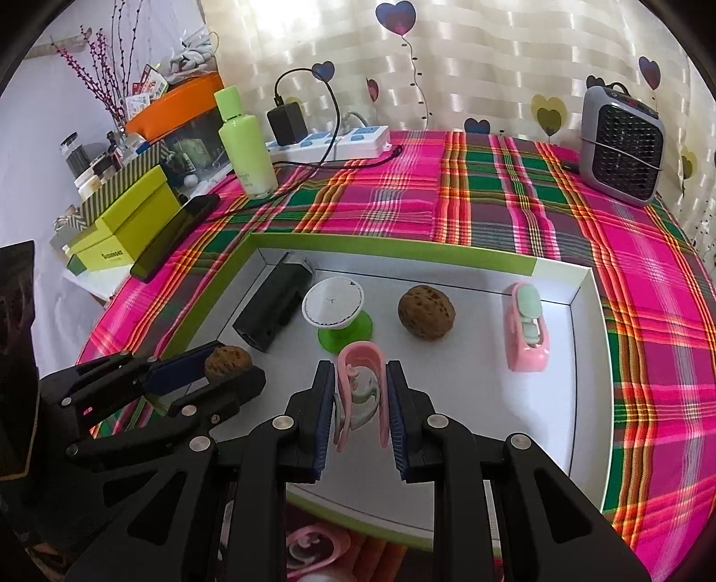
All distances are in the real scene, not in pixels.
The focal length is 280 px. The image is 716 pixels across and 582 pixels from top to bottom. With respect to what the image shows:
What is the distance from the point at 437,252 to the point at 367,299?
5.5 centimetres

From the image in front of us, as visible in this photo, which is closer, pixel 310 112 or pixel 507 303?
pixel 507 303

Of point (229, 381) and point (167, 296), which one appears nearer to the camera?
point (229, 381)

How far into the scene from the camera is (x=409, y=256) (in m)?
0.166

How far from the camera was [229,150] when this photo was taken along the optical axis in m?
0.271

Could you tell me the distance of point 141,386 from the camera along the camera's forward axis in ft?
0.360

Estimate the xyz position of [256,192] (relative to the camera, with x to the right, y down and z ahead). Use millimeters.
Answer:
(-127, -137, 315)

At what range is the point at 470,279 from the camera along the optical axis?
0.524ft

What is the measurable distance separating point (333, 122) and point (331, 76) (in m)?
0.101

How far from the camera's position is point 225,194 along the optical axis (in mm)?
373

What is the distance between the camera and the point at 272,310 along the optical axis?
16.3 centimetres

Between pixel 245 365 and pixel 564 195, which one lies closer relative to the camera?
pixel 245 365

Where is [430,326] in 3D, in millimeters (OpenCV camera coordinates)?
(38, 13, 136)

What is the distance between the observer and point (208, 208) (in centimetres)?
32.5

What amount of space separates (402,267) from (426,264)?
17 mm

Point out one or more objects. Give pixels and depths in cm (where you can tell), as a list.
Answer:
- pink tape dispenser [528,331]: 11.9 cm
- green bottle [245,143]: 26.7 cm
- white power strip [356,149]: 32.7 cm
- dark phone [177,235]: 29.5 cm
- brown walnut [227,358]: 13.6 cm
- grey fan heater [620,146]

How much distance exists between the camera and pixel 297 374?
0.156 m

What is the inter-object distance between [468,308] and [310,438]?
0.406 ft
